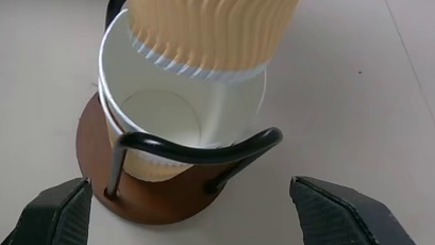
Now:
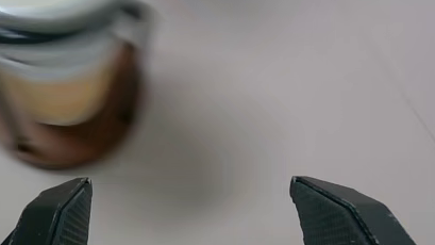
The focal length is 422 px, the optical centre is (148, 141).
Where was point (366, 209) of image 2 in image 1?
on the gripper
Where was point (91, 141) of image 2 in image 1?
[173, 203]
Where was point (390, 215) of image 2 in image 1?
on the gripper
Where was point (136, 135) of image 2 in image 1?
[214, 207]
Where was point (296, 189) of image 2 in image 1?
on the gripper
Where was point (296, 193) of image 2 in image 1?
on the gripper
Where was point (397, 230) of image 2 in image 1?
on the gripper
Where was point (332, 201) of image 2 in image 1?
on the gripper
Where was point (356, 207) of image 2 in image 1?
on the gripper
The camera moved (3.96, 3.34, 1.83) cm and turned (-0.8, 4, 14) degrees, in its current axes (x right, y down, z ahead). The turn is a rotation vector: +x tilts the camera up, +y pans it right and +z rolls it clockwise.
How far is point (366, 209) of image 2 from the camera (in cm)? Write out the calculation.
Match in image 1: it moves with the camera, so can't triangulate
Depth ~ 7.6 cm
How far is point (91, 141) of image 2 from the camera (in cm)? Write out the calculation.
Match in image 1: (173, 203)
Lens distortion: small
With the camera's turn undone = (173, 203) rotated by (0.8, -4, -14) degrees = (157, 193)
Parallax in x = 157 - 91 = 66 px
Pixels from centre = 157 - 148 = 9 px
Depth = (focal length * move right - pixels from centre * move ahead) / parallax = (422 * 3.96 - 9 * 1.83) / 66 = (1671.12 - 16.47) / 66 = 1654.65 / 66 = 25.1 cm
